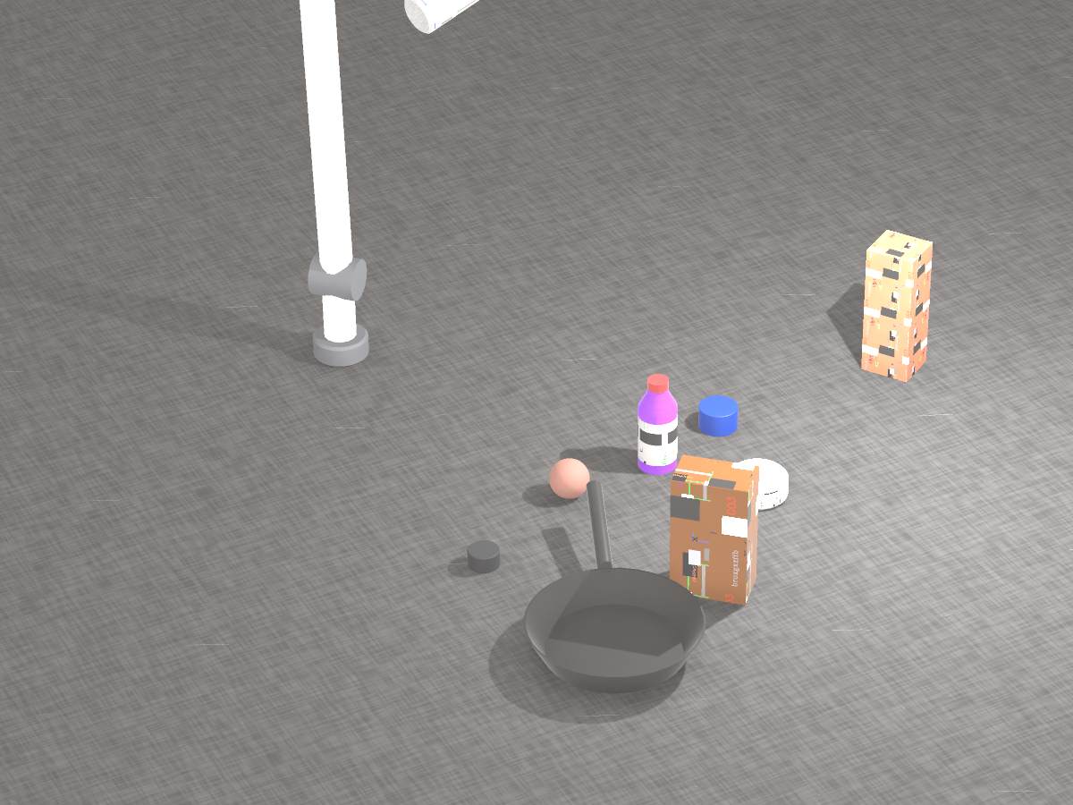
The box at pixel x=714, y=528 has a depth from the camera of 15 feet.
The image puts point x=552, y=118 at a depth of 19 feet.
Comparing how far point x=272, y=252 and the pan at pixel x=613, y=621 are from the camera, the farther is point x=272, y=252.
